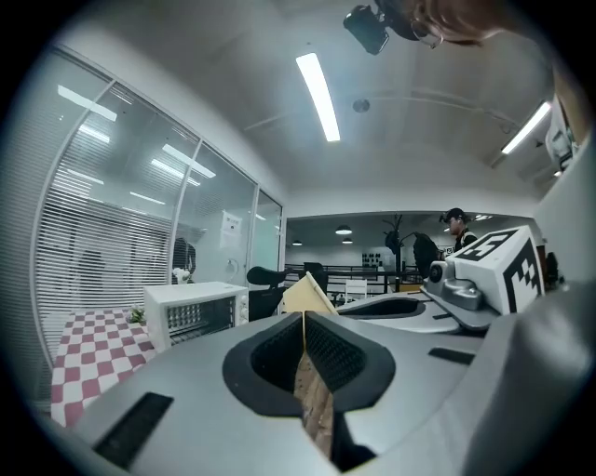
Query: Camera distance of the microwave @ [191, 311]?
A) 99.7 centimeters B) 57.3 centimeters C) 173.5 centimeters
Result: B
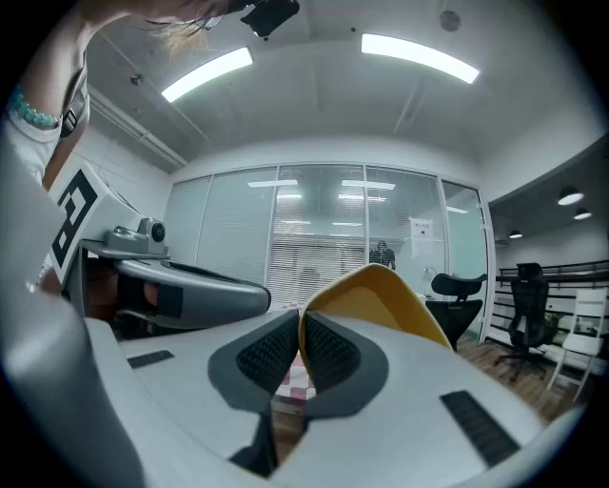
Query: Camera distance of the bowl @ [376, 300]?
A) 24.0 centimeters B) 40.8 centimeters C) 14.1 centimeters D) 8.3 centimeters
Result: C
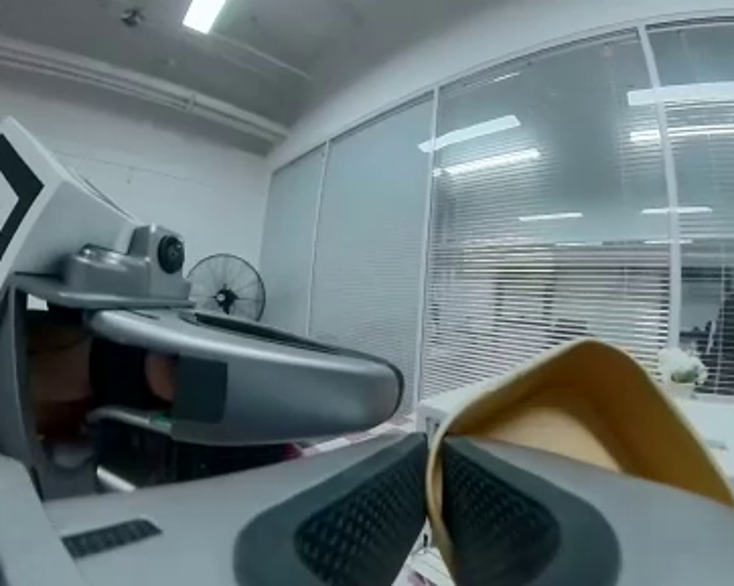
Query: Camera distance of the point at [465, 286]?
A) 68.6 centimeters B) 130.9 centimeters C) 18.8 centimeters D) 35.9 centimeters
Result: B
